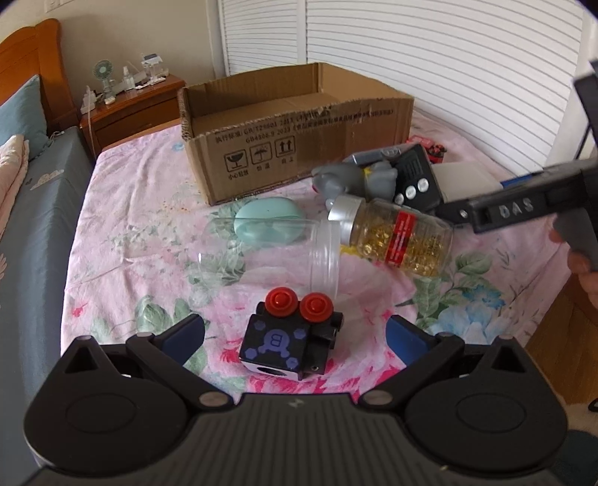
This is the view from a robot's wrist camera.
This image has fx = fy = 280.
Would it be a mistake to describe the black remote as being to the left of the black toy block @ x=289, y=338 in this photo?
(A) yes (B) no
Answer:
(A)
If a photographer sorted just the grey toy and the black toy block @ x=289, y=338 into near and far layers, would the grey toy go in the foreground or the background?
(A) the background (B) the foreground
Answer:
(A)
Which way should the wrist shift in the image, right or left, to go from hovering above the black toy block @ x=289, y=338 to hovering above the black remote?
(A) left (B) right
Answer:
(B)
